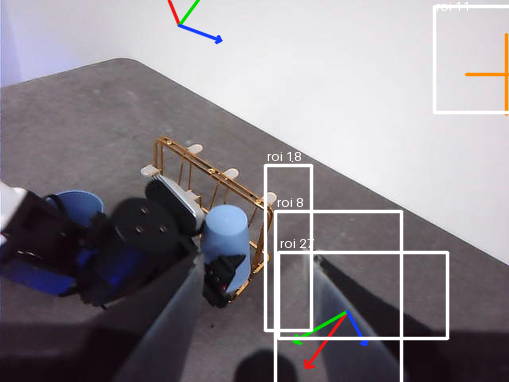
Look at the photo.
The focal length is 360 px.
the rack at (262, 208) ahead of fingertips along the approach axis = 34.8 centimeters
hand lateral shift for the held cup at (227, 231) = 3.3 centimeters to the left
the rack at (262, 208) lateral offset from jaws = 0.4 centimeters to the right
